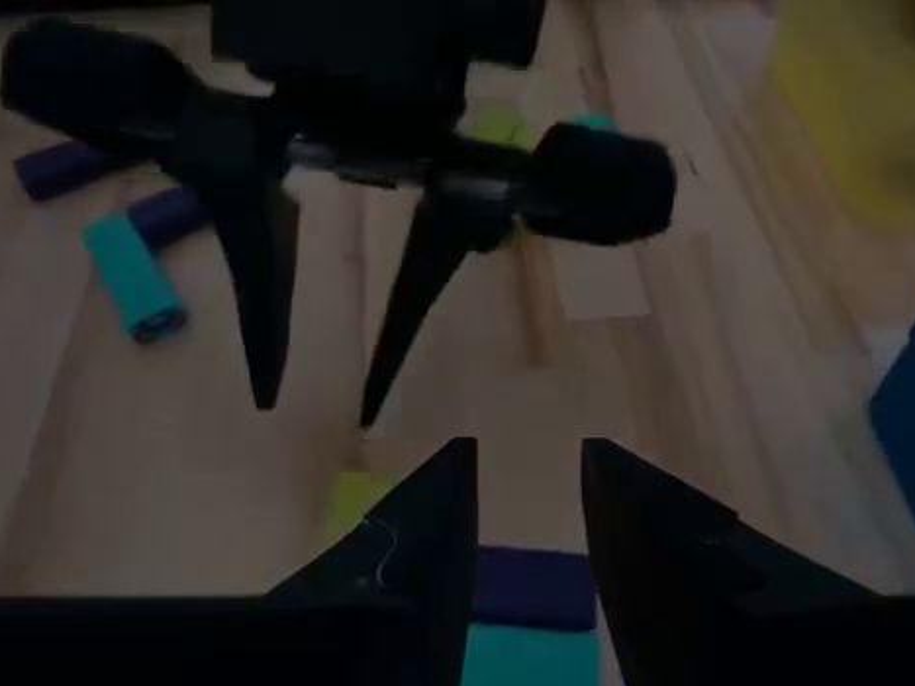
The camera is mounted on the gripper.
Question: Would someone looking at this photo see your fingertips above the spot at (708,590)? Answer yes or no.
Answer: yes

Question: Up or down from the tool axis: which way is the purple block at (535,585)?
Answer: down

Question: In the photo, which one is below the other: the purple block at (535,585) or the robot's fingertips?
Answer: the purple block at (535,585)

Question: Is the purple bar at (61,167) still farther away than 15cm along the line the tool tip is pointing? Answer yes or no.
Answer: yes

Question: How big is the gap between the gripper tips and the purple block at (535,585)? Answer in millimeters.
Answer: 128mm

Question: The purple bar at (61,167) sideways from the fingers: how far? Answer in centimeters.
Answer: left by 23.2cm

